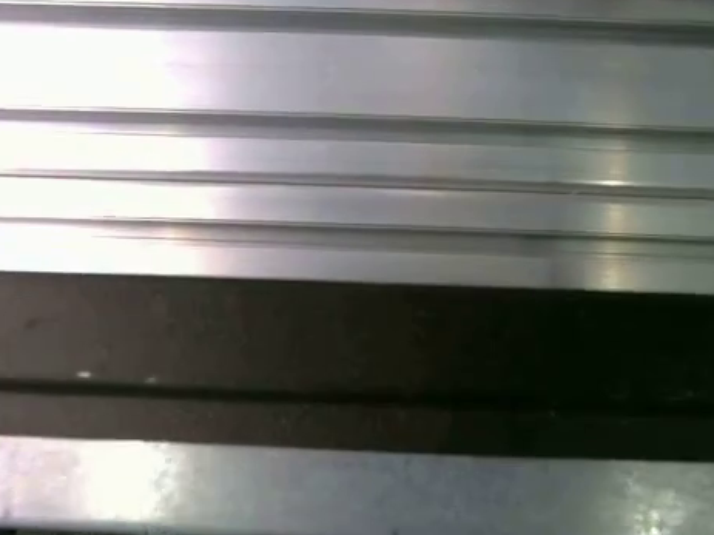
> Report the depth value at the spot at column 625, row 10.
Around 0.224 m.
> In this photo, does the spot at column 370, row 247 lie less than 0.14 m from the point the shot was taken from? Answer yes or no.
No.
> Estimate the distance from the camera to the spot at column 284, row 154.
Around 0.229 m.
> How far is the spot at column 70, row 60 away from the spot at column 284, row 154?
Around 0.086 m.
> Find out if the spot at column 13, row 196 is farther than 0.14 m from the camera
Answer yes or no.
Yes.
> i need the depth for the spot at column 571, row 265
Around 0.226 m.
> How far is the spot at column 637, row 173 from where the picture was taken?
Around 0.224 m.
